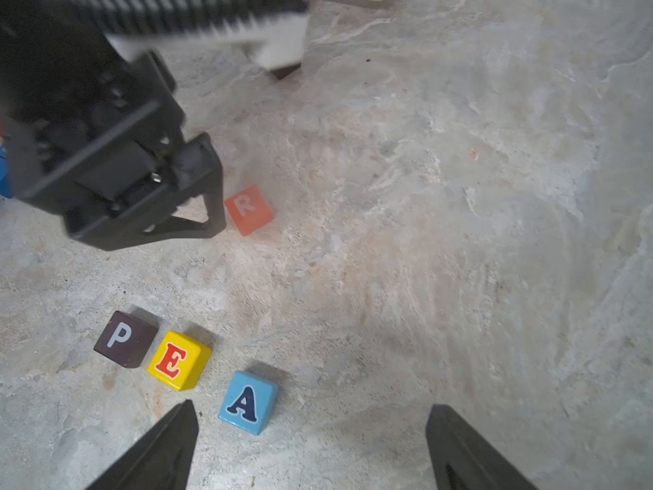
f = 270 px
Question: In this picture, how far from the camera is the spot at pixel [551, 226]? (in metres) Digits only.
Answer: 0.233

Question: What distance separates the spot at pixel [283, 429] from the camera? (in metres) Digits only.
Answer: 0.181

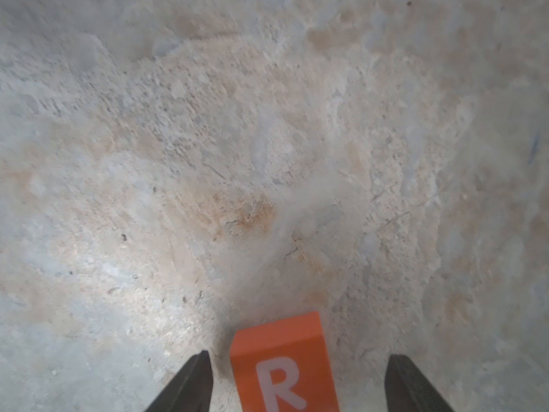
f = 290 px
Question: In this picture, how far from the camera is the spot at pixel [103, 293]? (in metres) Digits only.
Answer: 0.111

Question: What distance separates the spot at pixel [361, 350] from the camera? (in metres) Digits only.
Answer: 0.109

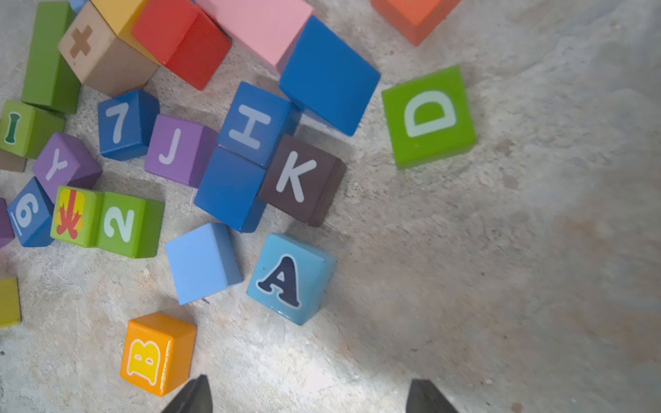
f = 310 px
Question: In this picture, how far from the camera is the spot at pixel [643, 239]? (in metres) Digits only.
Answer: 0.124

Question: What distance separates the spot at pixel [297, 60] from the camera? (in metres) Digits only.
Answer: 0.130

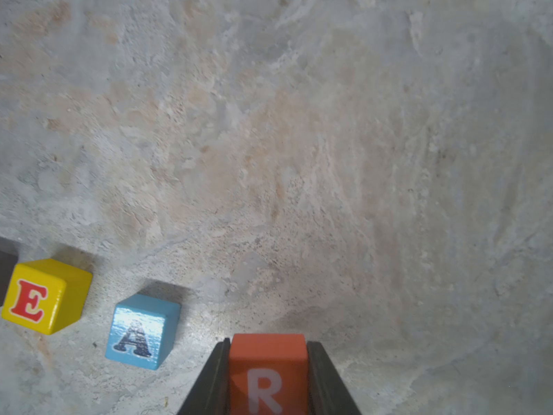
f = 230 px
Question: In this picture, how far from the camera is the spot at pixel [481, 275]? (in metres) Digits only.
Answer: 0.143

Question: What distance separates the spot at pixel [226, 232] from the camera? (in metres) Digits only.
Answer: 0.141

